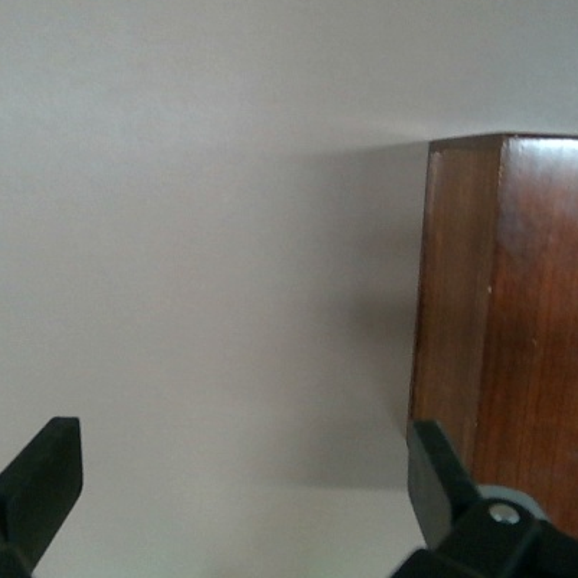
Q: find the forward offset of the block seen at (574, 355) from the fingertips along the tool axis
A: About 249 millimeters along the axis.
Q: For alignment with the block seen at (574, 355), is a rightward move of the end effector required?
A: yep
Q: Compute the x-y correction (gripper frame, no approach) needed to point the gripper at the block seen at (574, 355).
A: Move 230 millimeters right and 47 millimeters down.
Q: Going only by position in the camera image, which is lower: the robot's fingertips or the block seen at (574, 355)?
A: The robot's fingertips are lower in the camera image.
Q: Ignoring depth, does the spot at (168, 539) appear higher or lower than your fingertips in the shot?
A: The spot at (168, 539) is lower in the shot.
